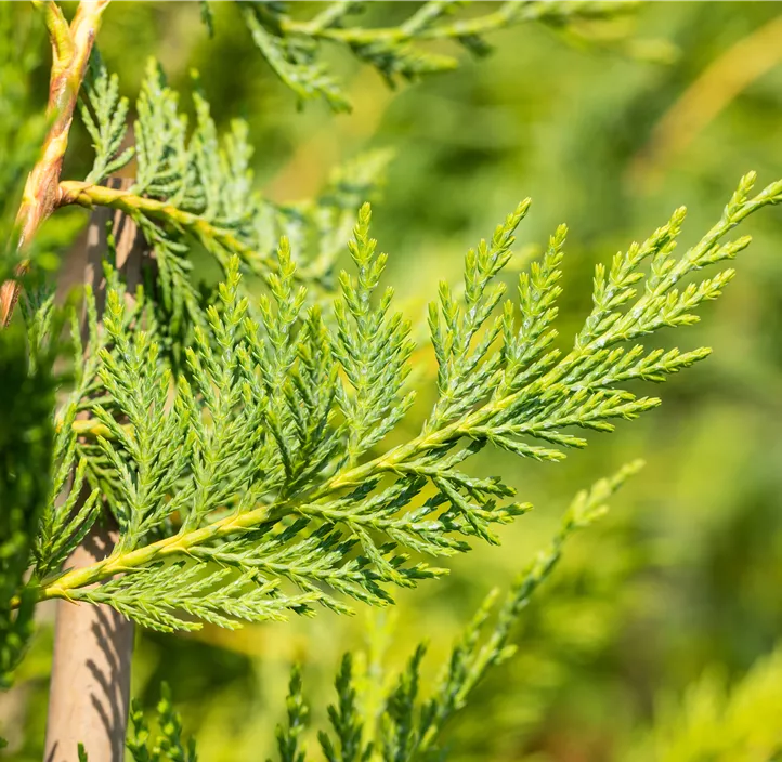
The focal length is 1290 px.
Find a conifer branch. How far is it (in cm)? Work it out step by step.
Position in the image: (161, 214)
Opposite edges: (62, 182), (274, 262)
Size in pixels = √((274 − 62)² + (262 − 182)²) = 227 px
Actual size ≈ 4.5 cm
Depth = focal length × actual size / size in pixels = 1290 × 4.5 / 227 = 25.6 cm
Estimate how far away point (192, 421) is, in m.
0.225
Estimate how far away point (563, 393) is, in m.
0.223
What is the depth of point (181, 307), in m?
0.259
